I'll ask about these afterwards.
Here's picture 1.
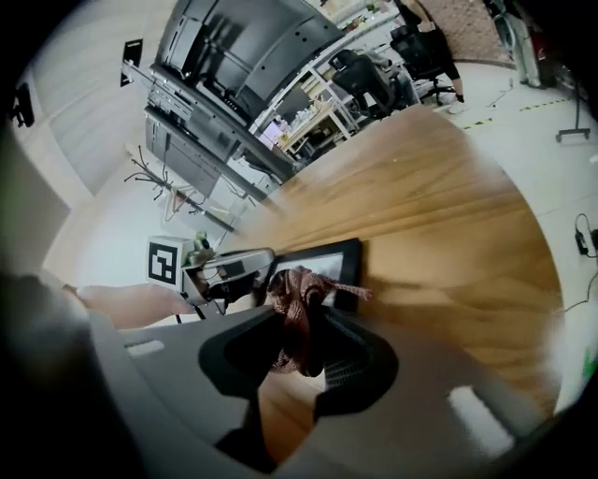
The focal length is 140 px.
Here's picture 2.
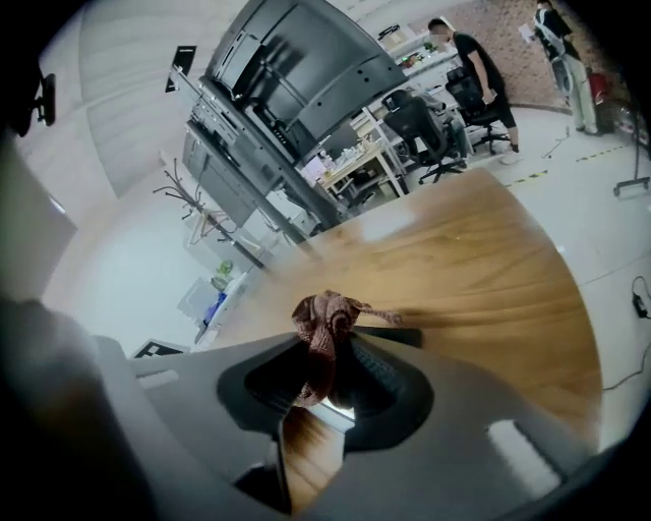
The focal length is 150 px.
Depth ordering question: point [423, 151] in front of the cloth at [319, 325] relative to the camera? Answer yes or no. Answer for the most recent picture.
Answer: no
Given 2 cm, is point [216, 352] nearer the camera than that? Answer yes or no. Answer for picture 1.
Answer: no
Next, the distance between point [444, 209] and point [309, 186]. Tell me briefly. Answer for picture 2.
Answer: 41 cm or so.
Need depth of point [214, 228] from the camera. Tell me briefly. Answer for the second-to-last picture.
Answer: Estimated at 121 cm.
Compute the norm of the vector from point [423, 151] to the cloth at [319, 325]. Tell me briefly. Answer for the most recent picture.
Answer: About 202 cm, straight-line.
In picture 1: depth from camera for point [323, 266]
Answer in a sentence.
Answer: It's about 15 cm away.
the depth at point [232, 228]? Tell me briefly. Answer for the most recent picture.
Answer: 108 cm from the camera.
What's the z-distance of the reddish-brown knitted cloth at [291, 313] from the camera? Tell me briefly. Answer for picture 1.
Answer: Looks like 9 cm.
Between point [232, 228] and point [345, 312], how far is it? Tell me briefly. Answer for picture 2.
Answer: Best guess: 126 cm.
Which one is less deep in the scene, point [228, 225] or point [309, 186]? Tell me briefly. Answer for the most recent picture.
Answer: point [309, 186]
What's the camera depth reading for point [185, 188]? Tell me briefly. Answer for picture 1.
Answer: 93 cm.
